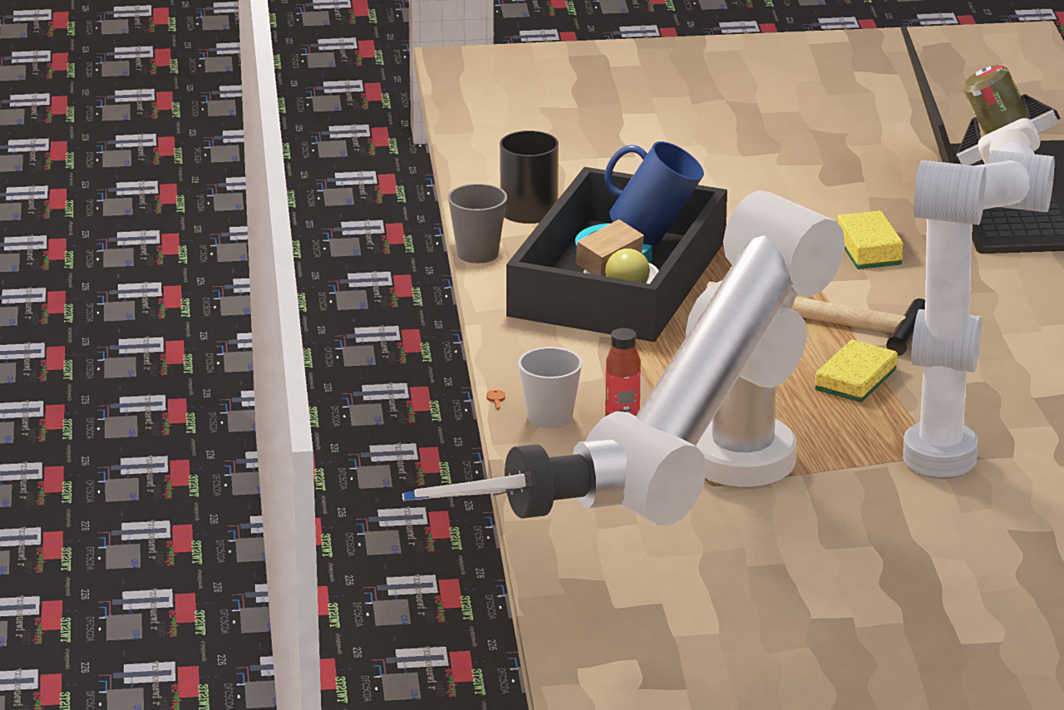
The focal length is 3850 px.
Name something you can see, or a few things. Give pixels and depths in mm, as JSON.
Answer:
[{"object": "jar", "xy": [994, 98], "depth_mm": 4744}, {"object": "bottle", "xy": [623, 373], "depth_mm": 4636}]

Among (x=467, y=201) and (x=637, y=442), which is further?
(x=467, y=201)

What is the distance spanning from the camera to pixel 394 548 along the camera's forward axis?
5.654 meters

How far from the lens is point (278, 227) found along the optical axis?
417.2cm

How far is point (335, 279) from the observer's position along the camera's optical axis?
6394 mm

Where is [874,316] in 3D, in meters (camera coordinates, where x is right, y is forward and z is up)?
(0.433, 4.872, 0.049)

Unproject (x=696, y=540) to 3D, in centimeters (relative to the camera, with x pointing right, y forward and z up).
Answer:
(19.0, 444.5, -21.5)

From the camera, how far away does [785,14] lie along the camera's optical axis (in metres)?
7.342

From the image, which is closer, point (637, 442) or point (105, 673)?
point (637, 442)

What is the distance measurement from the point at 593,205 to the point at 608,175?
11.4 cm

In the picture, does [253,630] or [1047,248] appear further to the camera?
[253,630]

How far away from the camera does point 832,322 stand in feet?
16.070

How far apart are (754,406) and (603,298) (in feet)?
1.310

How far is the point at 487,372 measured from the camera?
4793 mm

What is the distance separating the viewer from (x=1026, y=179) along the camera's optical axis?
4481 millimetres

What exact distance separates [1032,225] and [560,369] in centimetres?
78.2

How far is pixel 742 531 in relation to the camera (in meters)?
4.462

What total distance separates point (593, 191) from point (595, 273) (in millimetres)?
215
